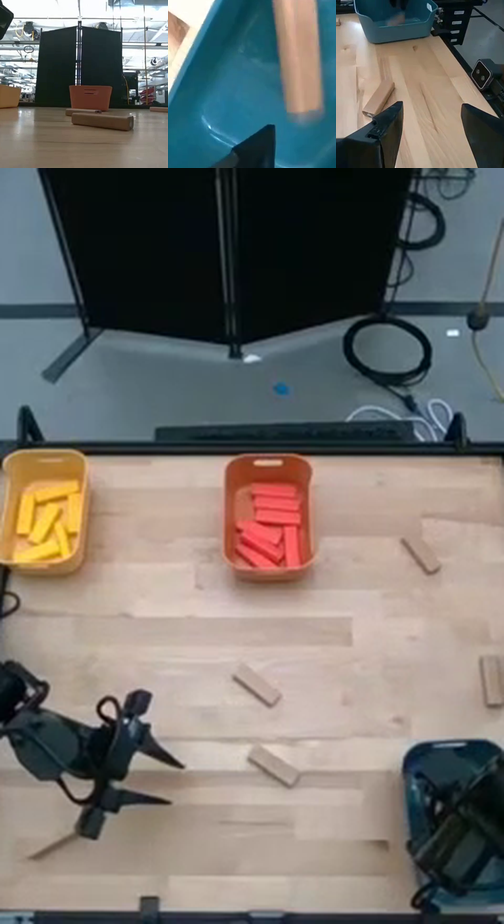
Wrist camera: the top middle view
Q: Q: distance between the surface at (237, 16) and the tan block seen at (299, 51)? Use mm. A rough figure will do.
A: ~43mm
Q: Q: distance between the surface at (320, 28) and the surface at (185, 138)? Use mm. A rough figure will do.
A: ~121mm
Q: Q: distance between the surface at (239, 86) and the surface at (199, 51)? Use mm. A rough figure will do.
A: ~59mm
Q: Q: distance between the surface at (231, 51) and the surface at (232, 125)? Use mm. A rough figure will do.
A: ~61mm
Q: When you look at this picture and think about how far things are from the camera, which would you say is nearer, the surface at (239, 86) or the tan block seen at (299, 51)?
A: the tan block seen at (299, 51)
Q: When you look at this photo, can you tell me which of the two, the surface at (320, 28) or the surface at (232, 125), is positioned farther away from the camera that took it?
A: the surface at (232, 125)
Q: Estimate how far from the lens the surface at (185, 138) is. Use mm. A rough figure will do.
A: ~166mm
